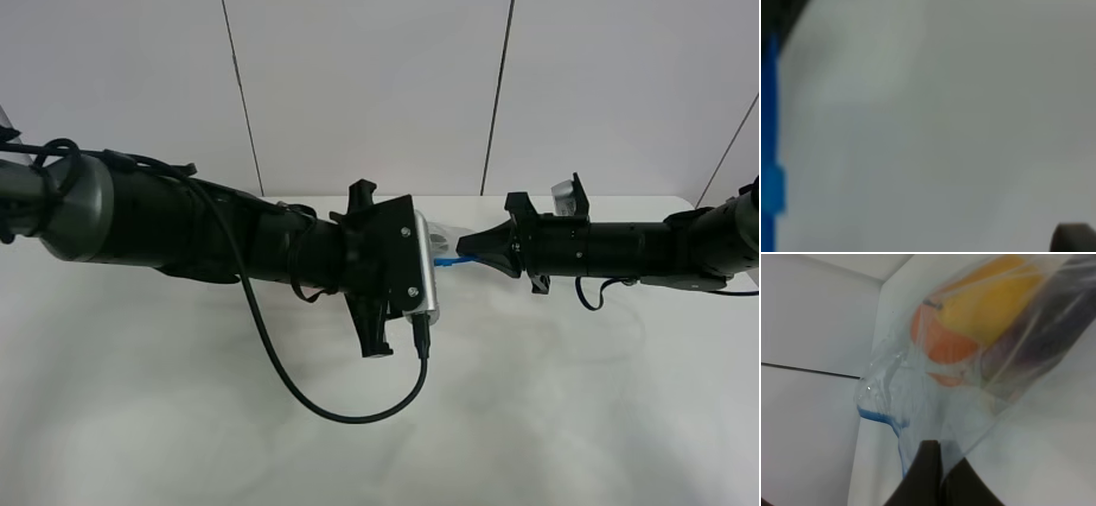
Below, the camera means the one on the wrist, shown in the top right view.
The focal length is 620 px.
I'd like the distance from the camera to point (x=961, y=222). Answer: 22.8 centimeters
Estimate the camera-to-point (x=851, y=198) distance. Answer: 25.4 centimeters
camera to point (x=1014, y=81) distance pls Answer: 23.2 centimeters
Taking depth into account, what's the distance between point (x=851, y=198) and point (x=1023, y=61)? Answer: 8.8 centimeters
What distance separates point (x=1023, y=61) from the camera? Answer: 23.2 centimeters
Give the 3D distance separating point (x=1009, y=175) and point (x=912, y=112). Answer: 4.9 centimeters
